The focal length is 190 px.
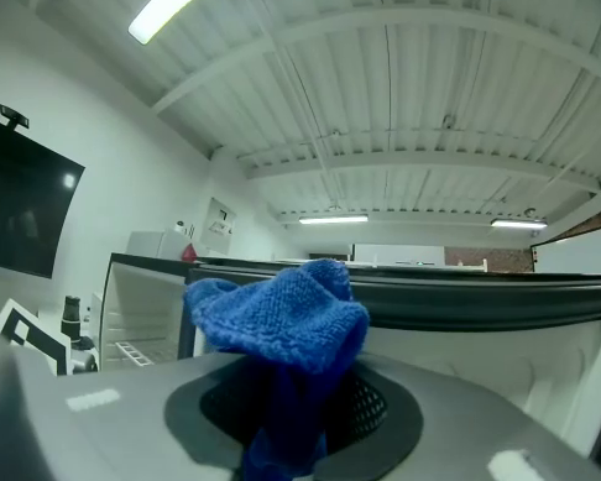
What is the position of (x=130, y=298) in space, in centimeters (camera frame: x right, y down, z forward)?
(-43.2, 14.2, 36.2)

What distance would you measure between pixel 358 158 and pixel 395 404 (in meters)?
2.440

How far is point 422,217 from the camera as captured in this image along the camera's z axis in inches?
121.32

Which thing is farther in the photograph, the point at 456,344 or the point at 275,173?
the point at 275,173

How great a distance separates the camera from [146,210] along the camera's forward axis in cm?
151.9

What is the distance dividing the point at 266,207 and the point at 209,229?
5.735 feet

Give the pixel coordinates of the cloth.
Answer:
(277, 310)

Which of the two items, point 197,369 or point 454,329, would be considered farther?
point 454,329

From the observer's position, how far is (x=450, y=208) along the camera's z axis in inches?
108.85

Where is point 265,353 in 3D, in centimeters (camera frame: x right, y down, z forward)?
(-1.3, 4.3, 6.3)

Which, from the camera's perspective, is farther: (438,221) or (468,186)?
(438,221)

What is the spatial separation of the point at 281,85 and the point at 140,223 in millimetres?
1829

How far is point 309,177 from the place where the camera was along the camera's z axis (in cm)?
279.8

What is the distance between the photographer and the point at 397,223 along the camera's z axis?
336.8 cm

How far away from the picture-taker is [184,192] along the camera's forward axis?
1.935 meters

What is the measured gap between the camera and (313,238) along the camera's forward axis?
411.6 cm

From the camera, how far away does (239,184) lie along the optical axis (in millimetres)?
2589

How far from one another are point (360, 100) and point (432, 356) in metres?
2.000
